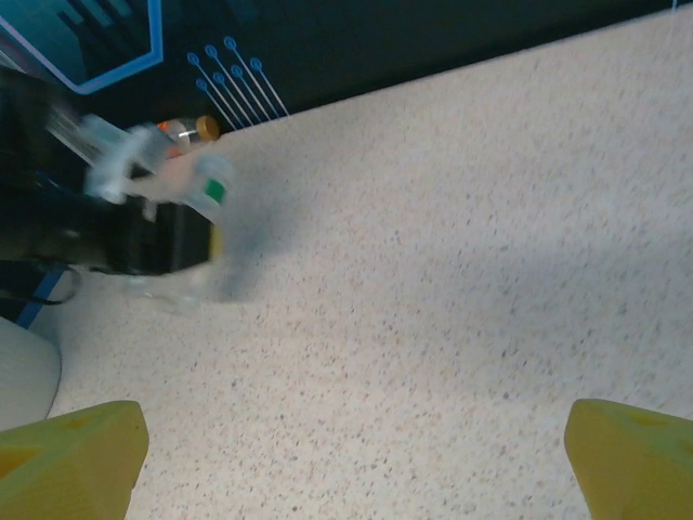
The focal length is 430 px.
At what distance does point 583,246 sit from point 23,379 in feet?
2.025

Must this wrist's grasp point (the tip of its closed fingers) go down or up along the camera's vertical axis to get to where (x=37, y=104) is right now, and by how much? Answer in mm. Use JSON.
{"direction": "up", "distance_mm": 137}

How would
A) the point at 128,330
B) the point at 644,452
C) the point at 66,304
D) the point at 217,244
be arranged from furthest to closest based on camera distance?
the point at 66,304 > the point at 128,330 > the point at 217,244 > the point at 644,452

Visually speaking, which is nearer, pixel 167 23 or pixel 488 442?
pixel 488 442

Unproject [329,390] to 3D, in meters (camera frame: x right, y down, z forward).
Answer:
(-0.016, 0.109, 0.365)

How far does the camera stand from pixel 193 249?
356 mm

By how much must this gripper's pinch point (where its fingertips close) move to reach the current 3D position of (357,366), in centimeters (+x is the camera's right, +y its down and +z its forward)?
(0.7, 5.4, 27.3)

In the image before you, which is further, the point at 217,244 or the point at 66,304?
the point at 66,304

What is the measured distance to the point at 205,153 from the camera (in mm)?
716

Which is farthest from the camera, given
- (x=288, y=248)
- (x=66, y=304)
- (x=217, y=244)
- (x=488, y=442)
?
(x=66, y=304)

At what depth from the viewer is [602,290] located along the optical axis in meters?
0.311

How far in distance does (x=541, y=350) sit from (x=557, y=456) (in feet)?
0.237

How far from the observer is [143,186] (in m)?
0.752

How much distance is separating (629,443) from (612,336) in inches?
10.10

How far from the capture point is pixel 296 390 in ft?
1.248

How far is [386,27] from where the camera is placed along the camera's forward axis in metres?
0.531

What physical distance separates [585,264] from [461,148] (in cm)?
19.0

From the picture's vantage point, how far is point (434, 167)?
45.8 centimetres

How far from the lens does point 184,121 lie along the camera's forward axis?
71.2 centimetres

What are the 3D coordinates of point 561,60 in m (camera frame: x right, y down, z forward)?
(0.236, -0.225, 0.463)

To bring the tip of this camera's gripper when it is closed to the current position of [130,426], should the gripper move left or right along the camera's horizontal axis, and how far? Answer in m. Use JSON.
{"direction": "left", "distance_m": 0.047}

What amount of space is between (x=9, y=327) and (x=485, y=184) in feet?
1.953

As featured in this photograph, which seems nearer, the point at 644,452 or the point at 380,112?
the point at 644,452

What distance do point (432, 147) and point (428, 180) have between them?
1.93 inches

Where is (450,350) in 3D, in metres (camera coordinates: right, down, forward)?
(0.082, 0.069, 0.338)

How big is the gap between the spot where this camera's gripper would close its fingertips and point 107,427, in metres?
0.049

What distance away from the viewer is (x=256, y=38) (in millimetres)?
579
